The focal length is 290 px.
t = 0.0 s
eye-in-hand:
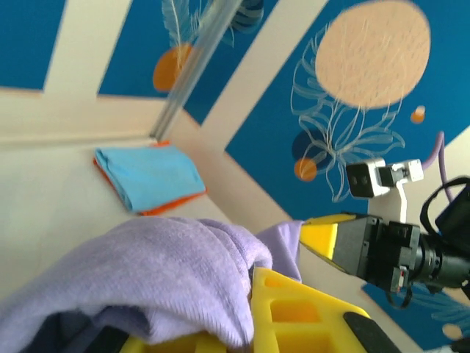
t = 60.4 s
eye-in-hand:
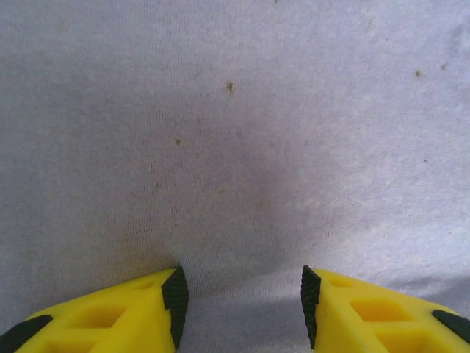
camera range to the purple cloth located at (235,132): 9 cm
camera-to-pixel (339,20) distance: 10 cm
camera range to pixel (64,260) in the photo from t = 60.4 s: 8 cm
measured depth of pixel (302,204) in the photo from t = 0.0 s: 80 cm
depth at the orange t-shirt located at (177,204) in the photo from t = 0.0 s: 78 cm
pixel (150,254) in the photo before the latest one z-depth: 7 cm
